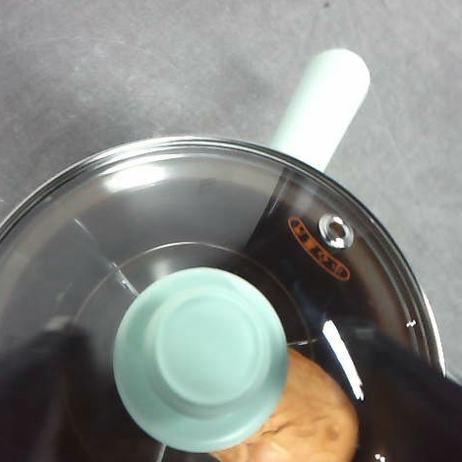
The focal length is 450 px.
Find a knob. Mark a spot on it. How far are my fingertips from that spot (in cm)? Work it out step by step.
Where the fingertips would meet: at (211, 333), depth ≈ 12.3 cm
Knob: at (201, 357), depth ≈ 10.3 cm
Forward = object depth − fingertip depth = 10.3 − 12.3 = -2.0 cm
Right of the fingertips ≈ -0.3 cm
Down from the fingertips ≈ 0.1 cm
Straight-line distance = √(forward² + right² + down²) = √((-2.0)² + (-0.3)² + 0.1²) = 2.0 cm
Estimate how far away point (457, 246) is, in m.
0.318
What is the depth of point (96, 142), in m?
0.326
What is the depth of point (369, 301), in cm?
16.0
